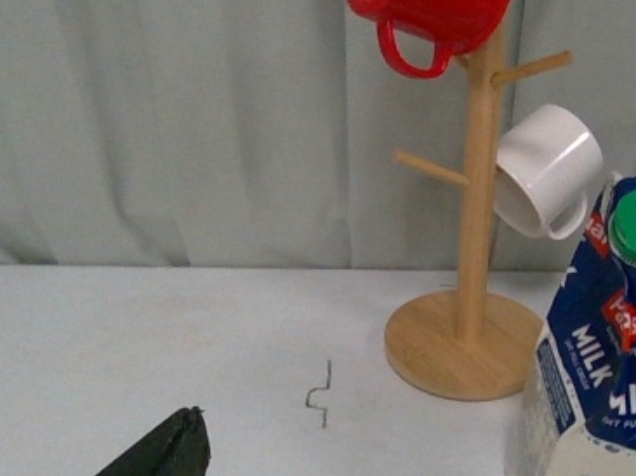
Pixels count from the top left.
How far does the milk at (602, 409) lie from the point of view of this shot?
29.0 cm
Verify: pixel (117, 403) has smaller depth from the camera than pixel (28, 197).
Yes
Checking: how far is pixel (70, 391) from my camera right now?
52.0 cm
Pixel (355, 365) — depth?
52.2 cm
